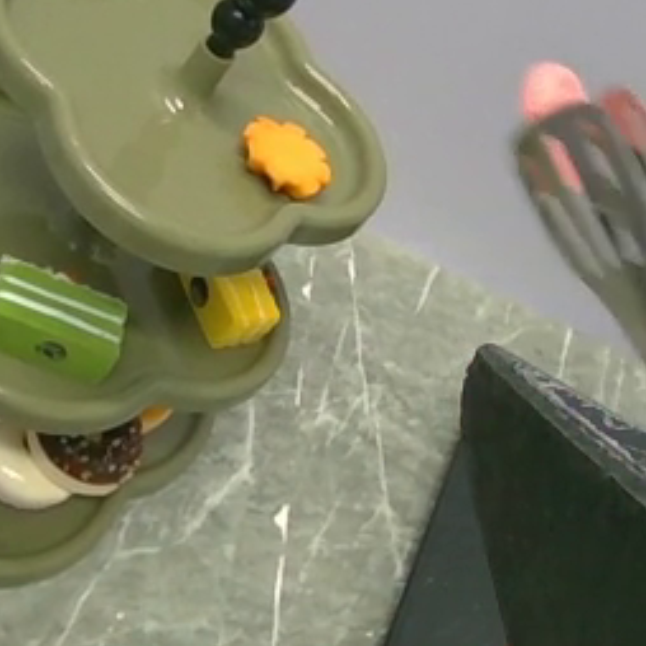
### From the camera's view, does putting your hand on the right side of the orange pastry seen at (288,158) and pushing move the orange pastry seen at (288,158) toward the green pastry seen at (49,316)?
yes

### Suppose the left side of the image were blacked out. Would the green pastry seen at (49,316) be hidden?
yes

